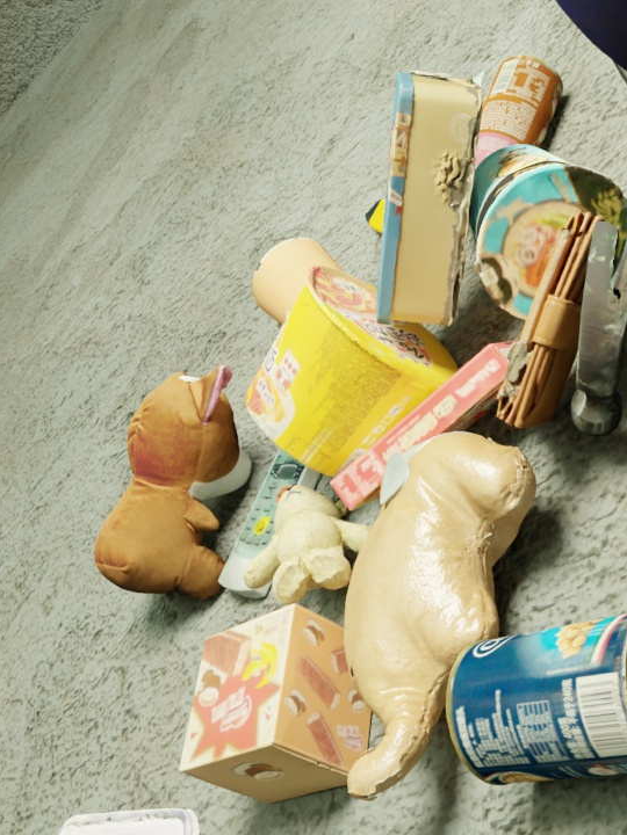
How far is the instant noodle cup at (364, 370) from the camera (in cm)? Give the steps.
Edge pixels: (373, 286), (259, 428)
True span ≈ 13.6 cm
Apparent span = √((373 − 259)² + (428 − 286)²) = 182 px
Focal length ≈ 1070 px
Depth = focal length × true span / apparent span = 1070 × 13.6 / 182 = 80.0 cm
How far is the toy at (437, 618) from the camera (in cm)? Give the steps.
Edge pixels: (465, 430), (368, 799)
True span ≈ 23.0 cm
Apparent span = √((465 − 368)² + (799 − 430)²) = 382 px
Depth = focal length × true span / apparent span = 1070 × 23.0 / 382 = 64.4 cm
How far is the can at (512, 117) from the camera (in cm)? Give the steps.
Edge pixels: (508, 57), (479, 164)
True span ≈ 9.1 cm
Apparent span = √((508 − 479)² + (164 − 57)²) = 111 px
Depth = focal length × true span / apparent span = 1070 × 9.1 / 111 = 87.7 cm
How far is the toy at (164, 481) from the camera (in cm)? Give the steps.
Edge pixels: (219, 365), (157, 593)
True span ≈ 20.3 cm
Apparent span = √((219 − 157)² + (593 − 365)²) = 236 px
Depth = focal length × true span / apparent span = 1070 × 20.3 / 236 = 92.0 cm
